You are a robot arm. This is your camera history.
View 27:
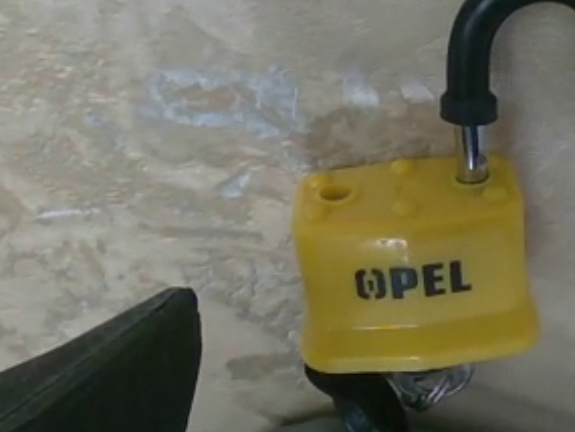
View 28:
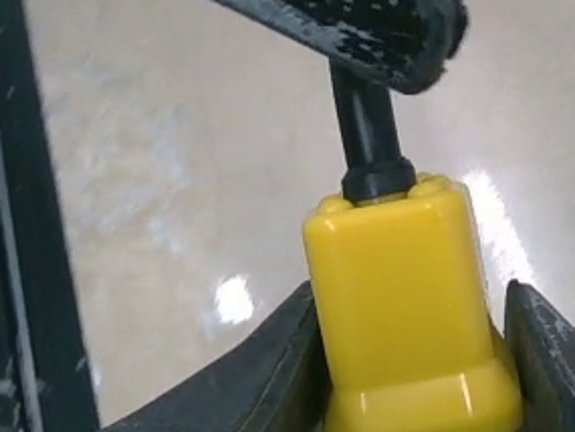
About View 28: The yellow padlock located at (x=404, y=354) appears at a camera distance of 10.8 centimetres.
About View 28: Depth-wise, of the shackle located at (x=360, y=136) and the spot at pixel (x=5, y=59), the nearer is the shackle located at (x=360, y=136).
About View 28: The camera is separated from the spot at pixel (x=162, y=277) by 47.0 centimetres.
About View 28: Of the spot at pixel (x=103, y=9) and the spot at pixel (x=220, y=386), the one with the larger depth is the spot at pixel (x=103, y=9).
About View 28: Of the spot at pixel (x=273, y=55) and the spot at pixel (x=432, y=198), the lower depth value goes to the spot at pixel (x=432, y=198).
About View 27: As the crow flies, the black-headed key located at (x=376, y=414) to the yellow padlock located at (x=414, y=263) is 4.8 centimetres.
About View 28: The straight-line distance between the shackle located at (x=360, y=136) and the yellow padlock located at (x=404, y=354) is 3.1 centimetres.
